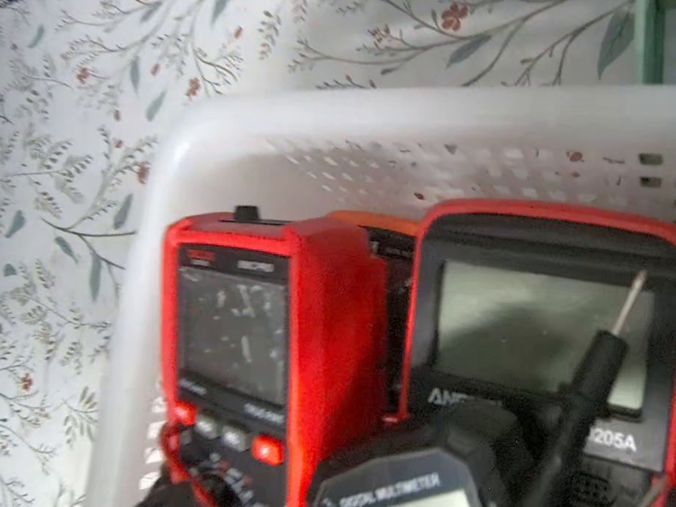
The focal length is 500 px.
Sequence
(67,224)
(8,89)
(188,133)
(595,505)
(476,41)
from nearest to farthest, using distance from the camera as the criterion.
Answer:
(595,505)
(188,133)
(476,41)
(67,224)
(8,89)

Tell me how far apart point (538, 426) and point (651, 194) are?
81mm

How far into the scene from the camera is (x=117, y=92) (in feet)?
1.46

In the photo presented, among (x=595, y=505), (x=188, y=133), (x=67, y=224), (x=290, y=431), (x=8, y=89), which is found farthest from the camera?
(x=8, y=89)

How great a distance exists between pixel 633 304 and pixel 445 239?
0.201 ft

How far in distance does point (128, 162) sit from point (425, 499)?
0.38 m

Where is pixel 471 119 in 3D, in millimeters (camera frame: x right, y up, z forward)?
(44, 41, 154)

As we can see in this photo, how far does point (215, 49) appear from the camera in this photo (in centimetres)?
38.5

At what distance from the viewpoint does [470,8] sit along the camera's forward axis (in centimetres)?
27.0

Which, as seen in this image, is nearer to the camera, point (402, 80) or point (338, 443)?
point (338, 443)

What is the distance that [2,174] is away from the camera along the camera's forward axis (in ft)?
1.75

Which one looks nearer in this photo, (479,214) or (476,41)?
(479,214)

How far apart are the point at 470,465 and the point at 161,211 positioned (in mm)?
191

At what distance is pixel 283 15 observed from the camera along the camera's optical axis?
351mm

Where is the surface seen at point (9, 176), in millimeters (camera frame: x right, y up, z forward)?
(-296, 68, 525)

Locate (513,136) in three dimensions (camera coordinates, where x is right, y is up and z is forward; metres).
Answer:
(0.057, 0.035, 0.152)

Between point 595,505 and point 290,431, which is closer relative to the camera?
point 595,505

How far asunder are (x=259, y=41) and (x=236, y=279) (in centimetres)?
23.5

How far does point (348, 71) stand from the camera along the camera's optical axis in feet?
1.03

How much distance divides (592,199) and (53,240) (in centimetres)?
44.9

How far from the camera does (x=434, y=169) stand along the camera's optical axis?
0.20m

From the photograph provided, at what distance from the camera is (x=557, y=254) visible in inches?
5.58

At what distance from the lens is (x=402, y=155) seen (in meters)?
0.19
